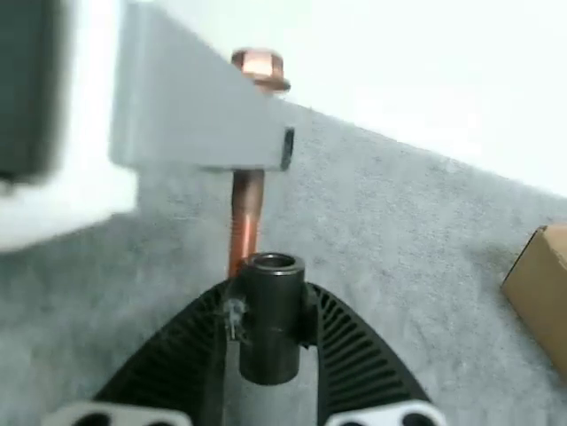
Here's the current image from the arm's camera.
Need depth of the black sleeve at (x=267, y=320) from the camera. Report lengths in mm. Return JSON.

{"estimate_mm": 107}

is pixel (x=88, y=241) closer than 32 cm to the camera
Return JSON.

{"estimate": true}

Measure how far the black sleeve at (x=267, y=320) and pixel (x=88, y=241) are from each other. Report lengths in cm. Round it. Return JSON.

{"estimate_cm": 16}

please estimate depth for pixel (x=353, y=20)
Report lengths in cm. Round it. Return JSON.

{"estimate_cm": 39}

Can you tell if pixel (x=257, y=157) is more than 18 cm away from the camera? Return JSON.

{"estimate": false}

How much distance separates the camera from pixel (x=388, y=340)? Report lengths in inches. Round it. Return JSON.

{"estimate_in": 8}

